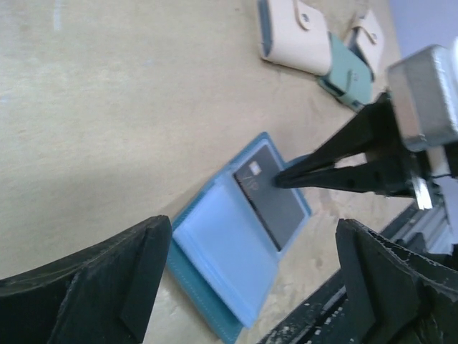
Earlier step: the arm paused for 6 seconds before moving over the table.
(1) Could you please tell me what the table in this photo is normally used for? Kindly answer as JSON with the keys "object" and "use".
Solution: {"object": "table", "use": "providing a flat surface to place things on"}
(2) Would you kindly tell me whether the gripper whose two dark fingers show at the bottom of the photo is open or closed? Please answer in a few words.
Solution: It is open
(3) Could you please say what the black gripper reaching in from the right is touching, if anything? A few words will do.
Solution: A light blue, wallet-like item with a dark panel
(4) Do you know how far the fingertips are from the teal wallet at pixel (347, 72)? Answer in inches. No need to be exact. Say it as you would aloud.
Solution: Thirteen inches
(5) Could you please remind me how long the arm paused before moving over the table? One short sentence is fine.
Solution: The arm paused for 6 seconds.
